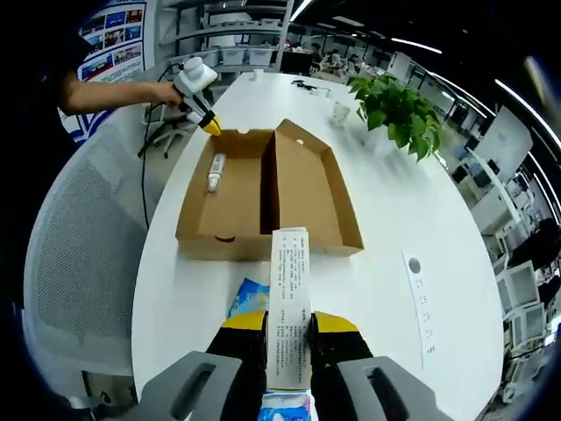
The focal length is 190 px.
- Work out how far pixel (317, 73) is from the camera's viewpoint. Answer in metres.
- 3.769 metres
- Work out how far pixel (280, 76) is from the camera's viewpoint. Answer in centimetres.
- 109.5 centimetres
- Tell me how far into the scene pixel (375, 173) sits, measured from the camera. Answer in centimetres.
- 52.7 centimetres
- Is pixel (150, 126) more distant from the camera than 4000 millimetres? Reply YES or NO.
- NO
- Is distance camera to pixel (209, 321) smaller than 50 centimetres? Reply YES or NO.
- YES
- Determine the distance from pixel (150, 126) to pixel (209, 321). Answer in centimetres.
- 238.1 centimetres
